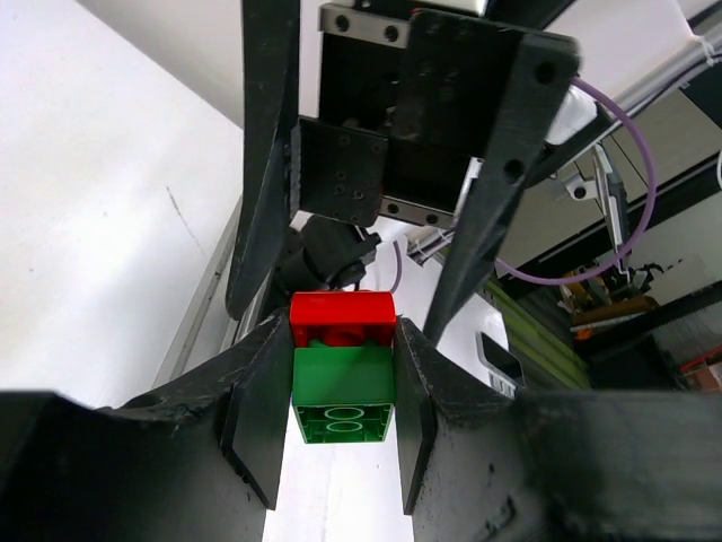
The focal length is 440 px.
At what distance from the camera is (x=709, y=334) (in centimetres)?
363.3

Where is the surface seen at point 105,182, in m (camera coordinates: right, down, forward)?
(-0.278, -0.101, 0.478)

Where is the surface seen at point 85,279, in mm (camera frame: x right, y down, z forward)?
(-258, 4, 411)

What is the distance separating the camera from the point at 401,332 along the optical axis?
125mm

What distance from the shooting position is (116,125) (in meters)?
0.530

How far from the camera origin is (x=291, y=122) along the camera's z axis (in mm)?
171

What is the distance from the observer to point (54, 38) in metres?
0.532

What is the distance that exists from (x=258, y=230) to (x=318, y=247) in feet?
1.087

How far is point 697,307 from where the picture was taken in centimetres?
360.5

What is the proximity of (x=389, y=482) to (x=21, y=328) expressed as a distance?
42.4 cm

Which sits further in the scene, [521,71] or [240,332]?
[240,332]

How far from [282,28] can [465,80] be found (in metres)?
0.068

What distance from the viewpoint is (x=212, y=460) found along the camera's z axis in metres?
0.068

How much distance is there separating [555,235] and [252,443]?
371.4 cm

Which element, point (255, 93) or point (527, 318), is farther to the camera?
point (527, 318)

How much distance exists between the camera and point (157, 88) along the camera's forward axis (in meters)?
0.615

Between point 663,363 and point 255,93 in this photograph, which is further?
point 663,363
